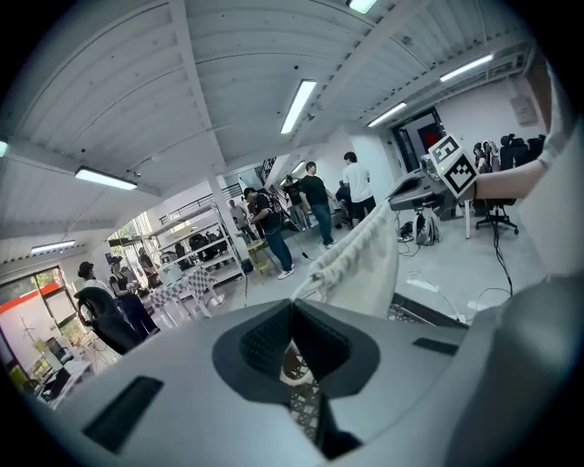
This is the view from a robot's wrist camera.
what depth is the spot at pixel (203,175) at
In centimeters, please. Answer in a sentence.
The estimated depth of the spot at pixel (203,175) from the camera is 306.2 cm.

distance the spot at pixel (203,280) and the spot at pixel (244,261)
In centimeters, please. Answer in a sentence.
Measured point to point, the spot at pixel (203,280) and the spot at pixel (244,261) are 147.1 cm apart.

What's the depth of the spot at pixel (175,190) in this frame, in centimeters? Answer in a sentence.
Looking through the camera, the spot at pixel (175,190) is about 287.6 cm away.

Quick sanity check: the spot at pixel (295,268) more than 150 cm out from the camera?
yes

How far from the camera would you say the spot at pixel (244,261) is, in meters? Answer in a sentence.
The spot at pixel (244,261) appears at a camera distance of 3.475 m.

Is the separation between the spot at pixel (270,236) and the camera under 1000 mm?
no

